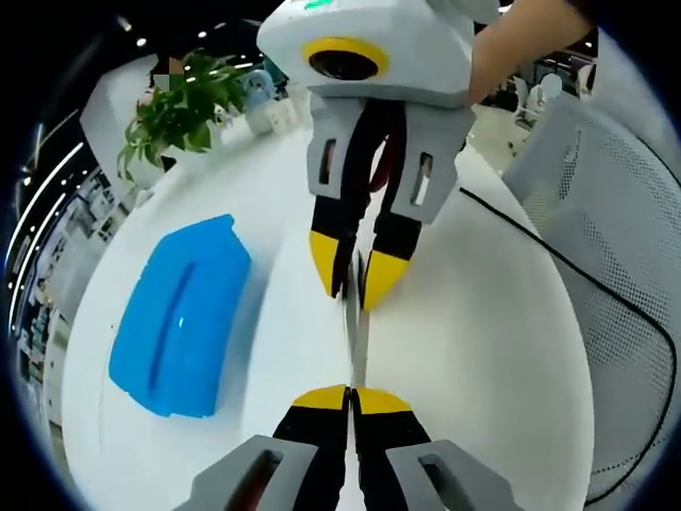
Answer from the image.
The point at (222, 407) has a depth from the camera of 12.7 cm.
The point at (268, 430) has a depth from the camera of 11.6 cm.
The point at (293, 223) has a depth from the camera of 23.1 cm.
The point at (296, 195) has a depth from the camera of 26.3 cm.
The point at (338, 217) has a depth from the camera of 12.5 cm.
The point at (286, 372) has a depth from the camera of 14.0 cm.
